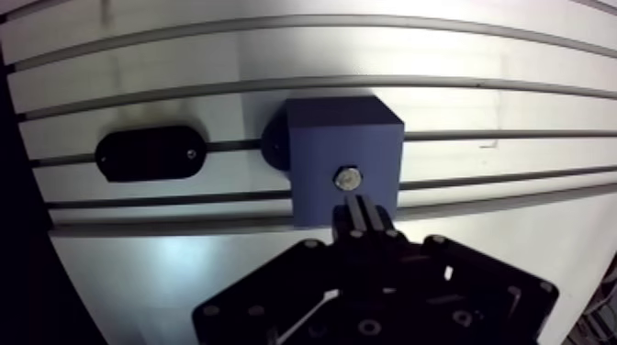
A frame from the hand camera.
| closer to viewer the blue block at pixel 344,156 vs the black oval fixture at pixel 151,153 | the blue block |
| measured depth of the spot at 80,274 | 33.6 cm |
| estimated 3D distance, the spot at 27,91 to the blue block at pixel 344,156 | 29.1 cm |
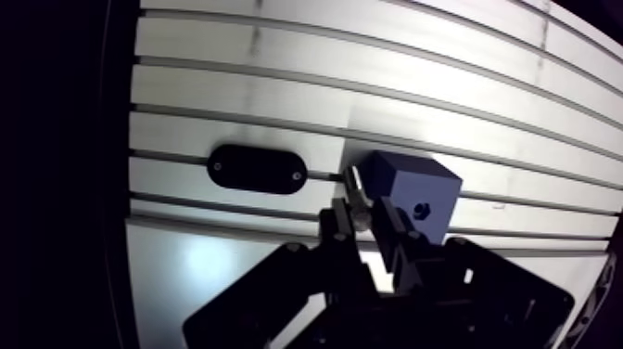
| closer to viewer the black oblong holder at pixel 258,169 vs the small silvery bolt at pixel 355,188 | the small silvery bolt |
| measured depth of the dark blue block at pixel 418,190 | 32.0 cm |
| estimated 3D distance, the black oblong holder at pixel 258,169 to the dark blue block at pixel 418,190 | 15.9 cm |
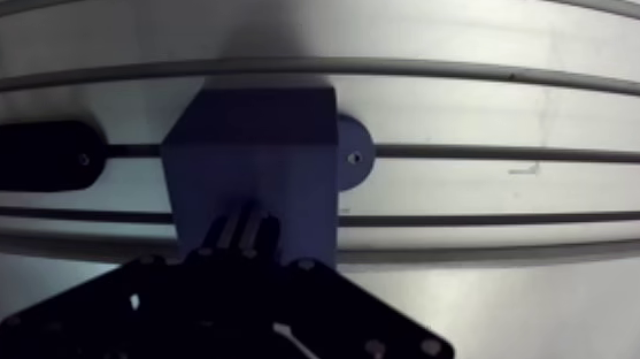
| closer to viewer the spot at 577,143 vs the spot at 220,231 | the spot at 220,231 |
| measured depth of the spot at 286,23 | 21.5 cm |
| estimated 3D distance, the spot at 623,242 to the spot at 241,93 | 30.5 cm |
